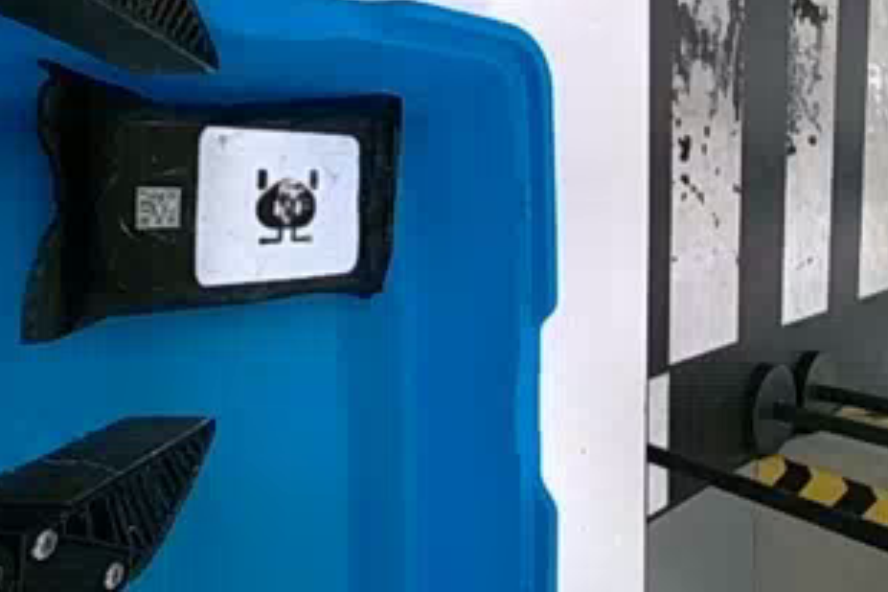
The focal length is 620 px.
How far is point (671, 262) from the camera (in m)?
1.811
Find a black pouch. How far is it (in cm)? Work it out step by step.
Pixel: (225, 202)
Edges: (58, 205), (390, 232)
Size in pixels = √((390 − 58)² + (232 − 205)²) = 333 px
True size ≈ 12.4 cm
Distance = focal length × true size / size in pixels = 620 × 12.4 / 333 = 23.1 cm
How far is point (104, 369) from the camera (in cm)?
23.1
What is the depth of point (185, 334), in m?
0.250
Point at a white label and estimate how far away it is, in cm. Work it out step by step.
Pixel: (277, 176)
Edges: (199, 206), (357, 206)
Size in pixels = 357 − 199 = 158 px
True size ≈ 6.2 cm
Distance = focal length × true size / size in pixels = 620 × 6.2 / 158 = 24.3 cm
